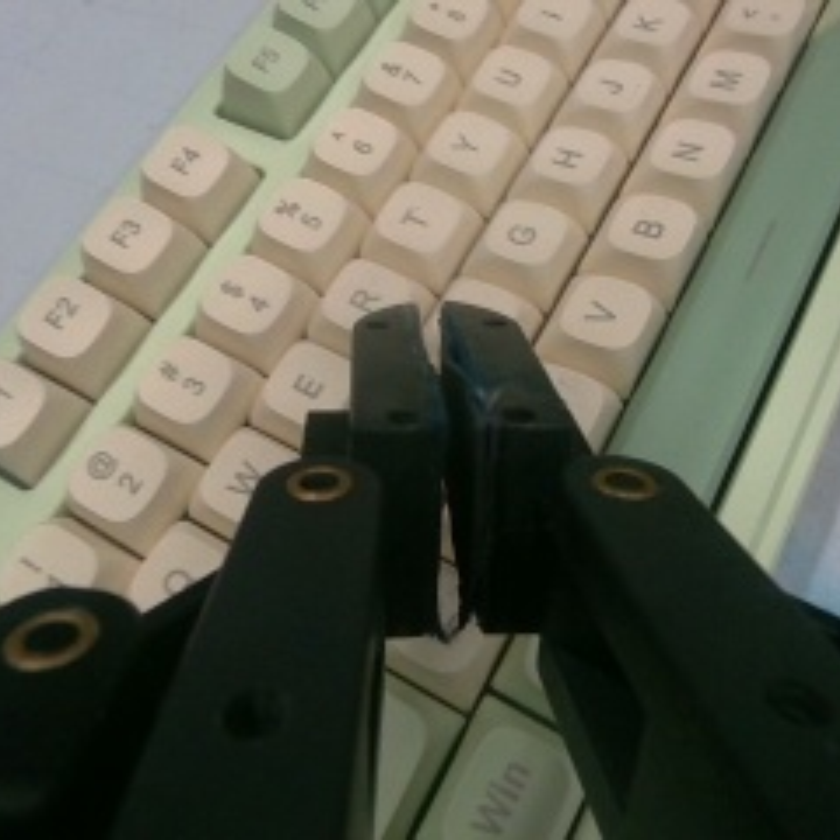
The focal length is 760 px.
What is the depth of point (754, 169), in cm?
13.6
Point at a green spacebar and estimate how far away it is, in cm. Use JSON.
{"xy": [684, 421], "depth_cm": 11.7}
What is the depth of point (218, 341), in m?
0.13
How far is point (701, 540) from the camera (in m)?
0.07
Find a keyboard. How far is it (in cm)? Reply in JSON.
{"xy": [628, 169], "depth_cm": 14.3}
